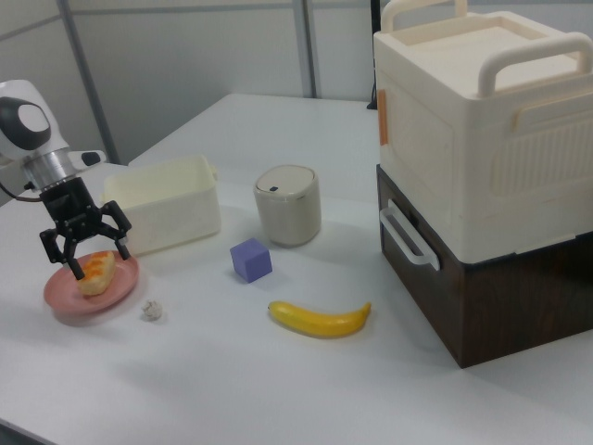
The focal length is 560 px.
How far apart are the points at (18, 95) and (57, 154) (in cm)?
10.8
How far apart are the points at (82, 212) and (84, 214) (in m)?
0.006
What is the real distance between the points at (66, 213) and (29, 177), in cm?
8.4
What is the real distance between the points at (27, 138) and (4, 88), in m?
0.111
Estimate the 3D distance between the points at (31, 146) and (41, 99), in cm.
11.9
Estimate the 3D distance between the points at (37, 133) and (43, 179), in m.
0.090
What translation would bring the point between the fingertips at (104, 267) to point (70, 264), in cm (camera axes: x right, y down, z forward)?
-5.5, -0.6, -1.1
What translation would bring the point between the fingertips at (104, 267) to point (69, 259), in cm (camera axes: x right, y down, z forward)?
-5.8, -1.6, -1.2
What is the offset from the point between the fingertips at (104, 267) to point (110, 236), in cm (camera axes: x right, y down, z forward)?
2.0, -5.5, -2.4
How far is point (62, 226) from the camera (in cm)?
98.2
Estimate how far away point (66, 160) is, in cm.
95.0
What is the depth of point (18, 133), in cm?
84.3
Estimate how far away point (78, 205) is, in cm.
95.6
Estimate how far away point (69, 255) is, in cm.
99.2
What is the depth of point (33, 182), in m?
0.939
